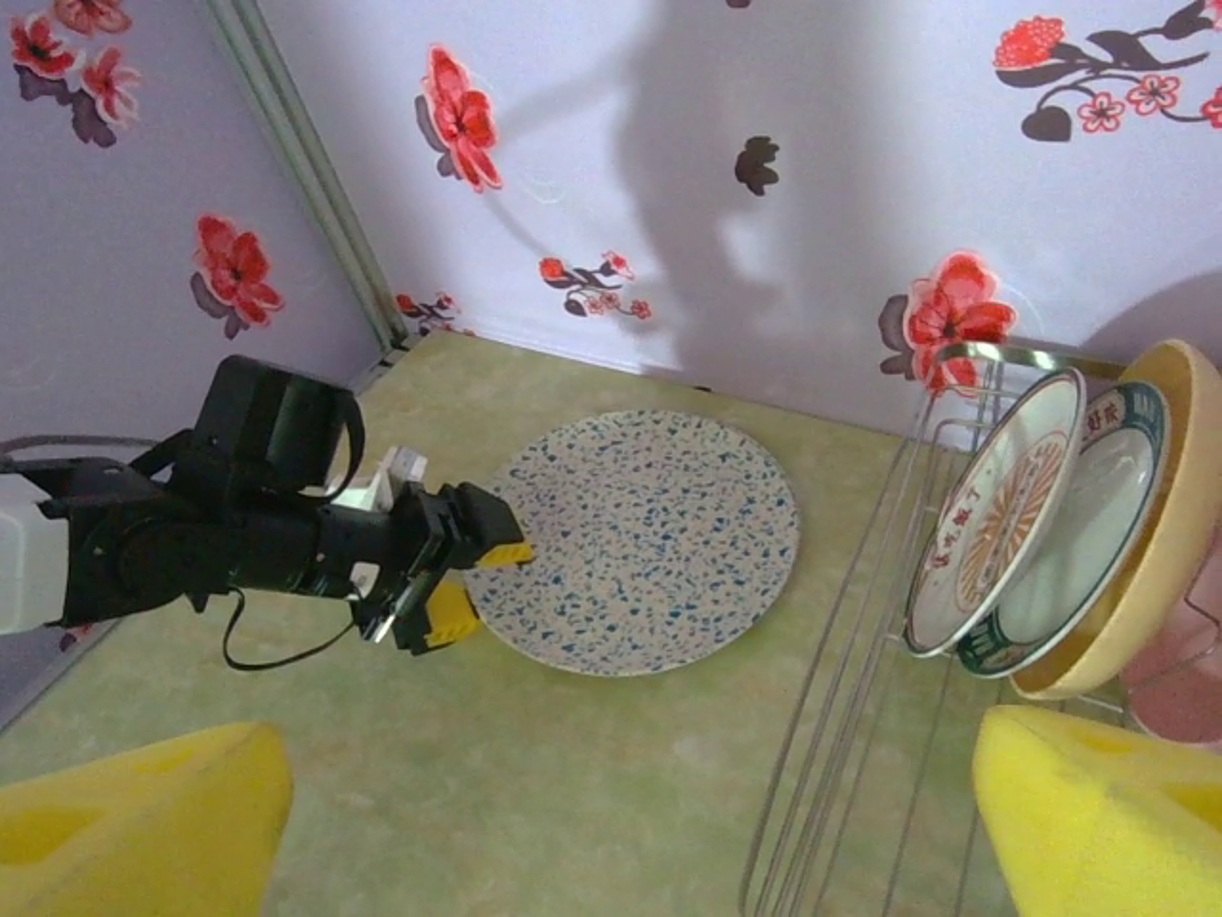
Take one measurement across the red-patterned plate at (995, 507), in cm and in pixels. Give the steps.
True size: about 17.3 cm
Edges: (914, 652), (1079, 377)
Size in pixels = sqrt((1079 - 914)^2 + (652 - 377)^2) = 321 px
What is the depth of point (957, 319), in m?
0.512
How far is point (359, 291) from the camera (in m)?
0.828
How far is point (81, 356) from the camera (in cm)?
62.3
